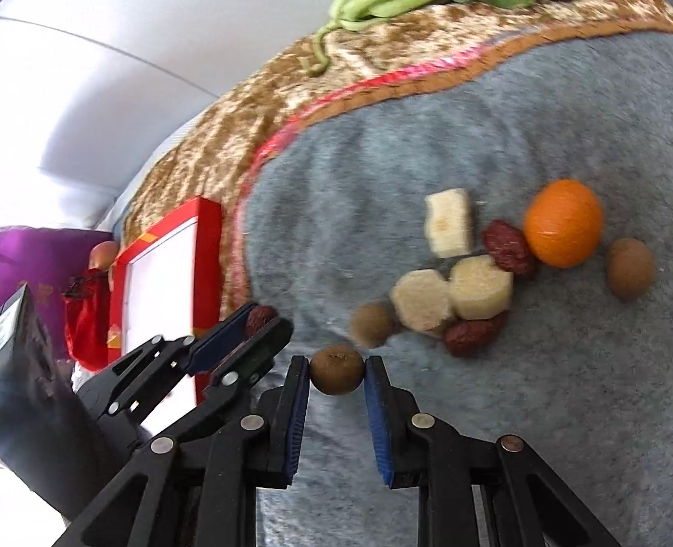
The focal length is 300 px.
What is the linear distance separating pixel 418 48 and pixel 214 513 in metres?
0.249

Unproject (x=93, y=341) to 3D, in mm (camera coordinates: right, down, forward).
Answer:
(-378, 101, 345)

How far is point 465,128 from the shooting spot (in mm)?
128

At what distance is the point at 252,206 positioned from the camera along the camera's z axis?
204 millimetres

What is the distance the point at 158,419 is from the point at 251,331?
23.8 cm

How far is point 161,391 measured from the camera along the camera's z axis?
14.0 centimetres

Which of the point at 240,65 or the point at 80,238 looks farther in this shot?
the point at 80,238

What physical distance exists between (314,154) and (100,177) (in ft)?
1.845

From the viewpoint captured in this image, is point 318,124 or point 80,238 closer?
point 318,124

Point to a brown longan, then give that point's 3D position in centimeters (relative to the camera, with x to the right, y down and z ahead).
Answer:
[336,369], at (0.0, 3.8, 11.4)

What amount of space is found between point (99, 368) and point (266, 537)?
0.408m

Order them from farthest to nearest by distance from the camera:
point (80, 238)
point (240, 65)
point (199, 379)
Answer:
1. point (80, 238)
2. point (240, 65)
3. point (199, 379)

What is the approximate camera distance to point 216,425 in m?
0.111

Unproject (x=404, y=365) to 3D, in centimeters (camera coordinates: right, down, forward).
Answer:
(3.4, 4.6, 14.4)

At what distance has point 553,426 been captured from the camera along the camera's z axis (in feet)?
0.286

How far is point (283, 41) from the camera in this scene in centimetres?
23.8

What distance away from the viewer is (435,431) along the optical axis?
7.1cm

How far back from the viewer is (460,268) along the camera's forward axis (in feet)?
0.401
